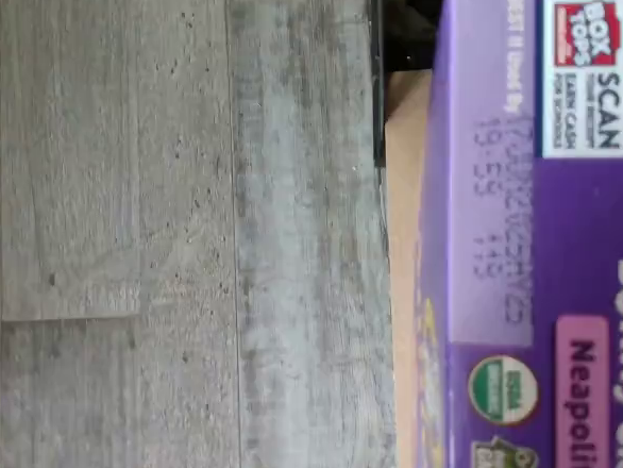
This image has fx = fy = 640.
Input: What's the z-distance of the spot at pixel (x=131, y=65) from the camera? Answer in a sentence.
Output: That's 39.4cm.
Input: What's the z-distance of the spot at pixel (x=493, y=174) from the camera? Answer in a sentence.
Output: That's 9.6cm.
Input: What's the z-distance of the spot at pixel (x=146, y=206) from the camera? Answer in a sentence.
Output: That's 38.6cm.
Input: What's the z-distance of the spot at pixel (x=135, y=403) from the camera? Answer in a sentence.
Output: That's 37.6cm.
Input: What's the z-distance of the spot at pixel (x=185, y=121) from the camera? Answer in a sentence.
Output: That's 38.8cm.
Input: What's the z-distance of the spot at pixel (x=113, y=121) from the camera? Answer in a sentence.
Output: That's 39.2cm.
